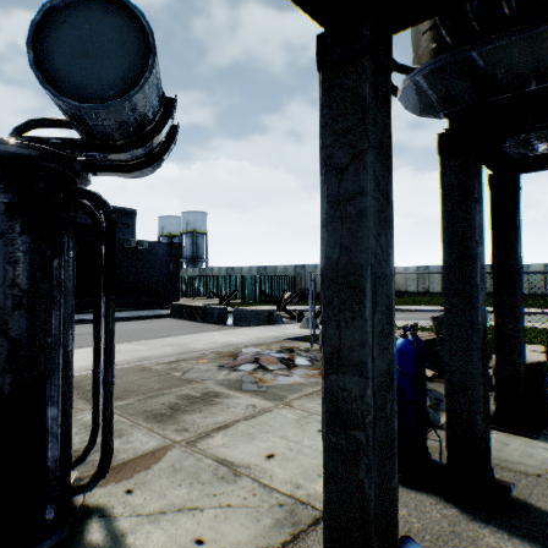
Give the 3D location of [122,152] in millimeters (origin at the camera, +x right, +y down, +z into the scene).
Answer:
(-1177, -943, 2882)

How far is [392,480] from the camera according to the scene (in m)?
2.30

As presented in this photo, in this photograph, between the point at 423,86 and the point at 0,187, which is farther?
the point at 423,86

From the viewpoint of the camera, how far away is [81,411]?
18.7 feet

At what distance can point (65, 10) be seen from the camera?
7.69ft

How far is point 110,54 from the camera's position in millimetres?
2404

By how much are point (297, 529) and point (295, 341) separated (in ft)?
31.1

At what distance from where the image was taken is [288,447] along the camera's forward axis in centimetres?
480

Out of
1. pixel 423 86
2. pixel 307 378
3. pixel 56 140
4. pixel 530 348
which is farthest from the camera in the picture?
pixel 307 378

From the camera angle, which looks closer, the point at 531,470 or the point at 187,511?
the point at 187,511

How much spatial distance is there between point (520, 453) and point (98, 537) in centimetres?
461

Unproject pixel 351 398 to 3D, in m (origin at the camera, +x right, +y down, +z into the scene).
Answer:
(0.41, 0.67, 2.21)

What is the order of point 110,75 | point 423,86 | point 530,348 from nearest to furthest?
point 110,75
point 423,86
point 530,348

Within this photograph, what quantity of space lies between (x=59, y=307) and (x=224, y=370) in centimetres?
644

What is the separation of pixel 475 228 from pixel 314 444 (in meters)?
3.04

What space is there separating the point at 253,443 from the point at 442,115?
14.2 feet

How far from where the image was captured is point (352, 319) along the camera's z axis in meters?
2.21

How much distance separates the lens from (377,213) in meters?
2.21

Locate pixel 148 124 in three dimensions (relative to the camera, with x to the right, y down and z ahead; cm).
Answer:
(-99, -117, 293)

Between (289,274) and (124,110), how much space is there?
37876 millimetres

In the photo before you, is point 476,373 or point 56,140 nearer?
point 56,140

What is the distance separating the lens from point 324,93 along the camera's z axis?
7.61 ft

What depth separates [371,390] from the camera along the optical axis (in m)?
2.14
